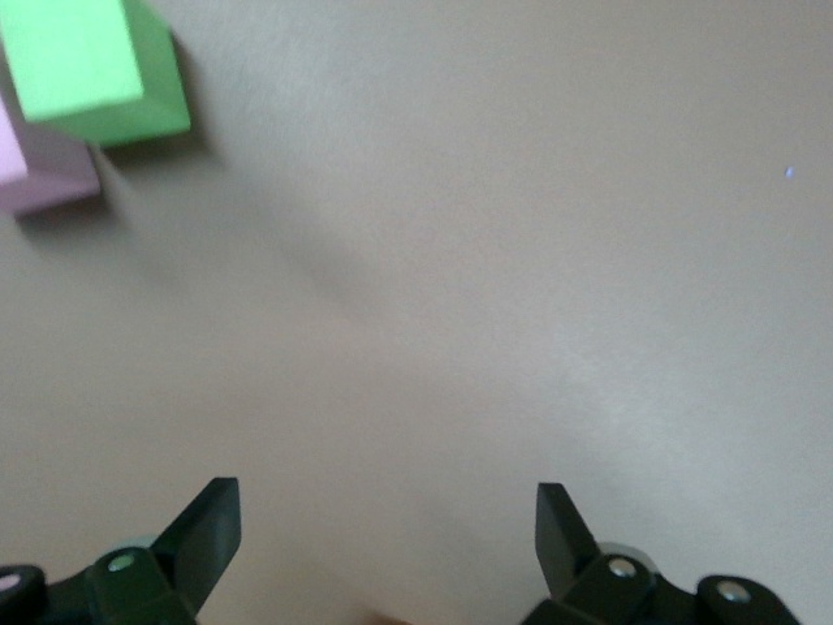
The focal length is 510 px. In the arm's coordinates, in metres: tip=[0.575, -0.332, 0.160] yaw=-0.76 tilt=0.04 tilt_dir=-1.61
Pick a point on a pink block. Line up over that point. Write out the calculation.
Pink block: at (47, 169)
Where the gripper would land: (397, 383)
Gap right in the picture: about -0.183 m
Gap up in the picture: about 0.131 m
Picture right, in the arm's axes = (cos(yaw), sin(yaw)) = (cos(-0.76), sin(-0.76)) = (0.725, -0.689)
Picture up, in the arm's axes = (-sin(yaw), cos(yaw)) = (0.689, 0.725)
Move = gap right * picture right + gap up * picture up = -0.183 * (0.725, -0.689) + 0.131 * (0.689, 0.725) = (-0.042, 0.221) m
New position = tip + move = (0.575, -0.332) + (-0.042, 0.221) = (0.533, -0.111) m
Length of the move = sqrt((-0.042)^2 + 0.221^2) = 0.225 m
Lined up to begin with (within 0.02 m)? 0.225 >= 0.02, so no
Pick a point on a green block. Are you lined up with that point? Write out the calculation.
Green block: at (91, 61)
Where the gripper would land: (397, 383)
Gap right in the picture: about -0.145 m
Gap up in the picture: about 0.178 m
Picture right, in the arm's axes = (cos(yaw), sin(yaw)) = (cos(-0.76), sin(-0.76)) = (0.725, -0.689)
Picture up, in the arm's axes = (-sin(yaw), cos(yaw)) = (0.689, 0.725)
Move = gap right * picture right + gap up * picture up = -0.145 * (0.725, -0.689) + 0.178 * (0.689, 0.725) = (0.018, 0.229) m
New position = tip + move = (0.575, -0.332) + (0.018, 0.229) = (0.593, -0.103) m
Length of the move = sqrt(0.018^2 + 0.229^2) = 0.230 m
Lined up (within 0.02 m)? 0.230 >= 0.02, so no
